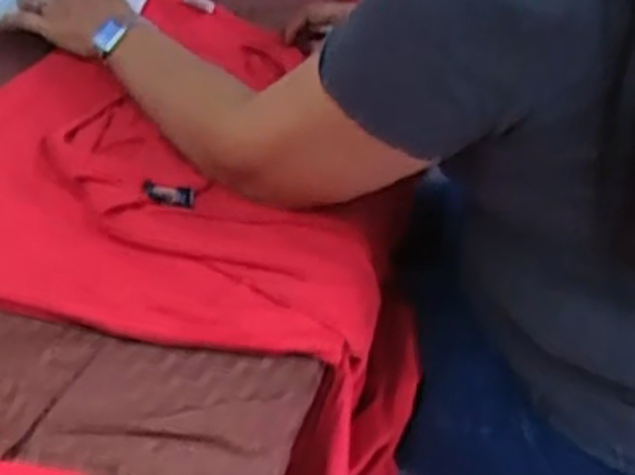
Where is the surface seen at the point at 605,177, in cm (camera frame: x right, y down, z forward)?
(17.5, -3.7, 62.5)

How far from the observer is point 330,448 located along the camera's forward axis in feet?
2.38

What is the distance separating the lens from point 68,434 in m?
0.56

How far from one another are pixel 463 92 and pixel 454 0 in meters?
0.05

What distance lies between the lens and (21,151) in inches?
29.22

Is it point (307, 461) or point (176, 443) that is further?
point (307, 461)

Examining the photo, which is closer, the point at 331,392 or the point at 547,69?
the point at 547,69

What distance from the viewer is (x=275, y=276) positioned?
687 mm

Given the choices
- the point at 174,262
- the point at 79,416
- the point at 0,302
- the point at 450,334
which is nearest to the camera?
the point at 79,416

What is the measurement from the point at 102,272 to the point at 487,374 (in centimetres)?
31.5

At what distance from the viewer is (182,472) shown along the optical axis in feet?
1.84

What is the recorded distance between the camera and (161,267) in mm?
688

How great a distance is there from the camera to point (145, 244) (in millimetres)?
704

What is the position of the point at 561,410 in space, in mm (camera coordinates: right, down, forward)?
(178, 126, 757)

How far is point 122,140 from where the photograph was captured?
2.676 ft

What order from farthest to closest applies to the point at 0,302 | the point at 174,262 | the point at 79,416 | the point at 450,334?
the point at 450,334 → the point at 174,262 → the point at 0,302 → the point at 79,416

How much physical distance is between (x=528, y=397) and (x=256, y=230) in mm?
245

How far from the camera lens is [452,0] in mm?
582

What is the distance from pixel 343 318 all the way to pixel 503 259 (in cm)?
16.5

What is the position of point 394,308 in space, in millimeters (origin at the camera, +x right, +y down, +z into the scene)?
(67, 63, 894)

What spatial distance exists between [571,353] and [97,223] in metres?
0.35

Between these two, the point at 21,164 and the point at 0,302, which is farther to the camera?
the point at 21,164

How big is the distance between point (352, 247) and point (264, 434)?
0.619 ft
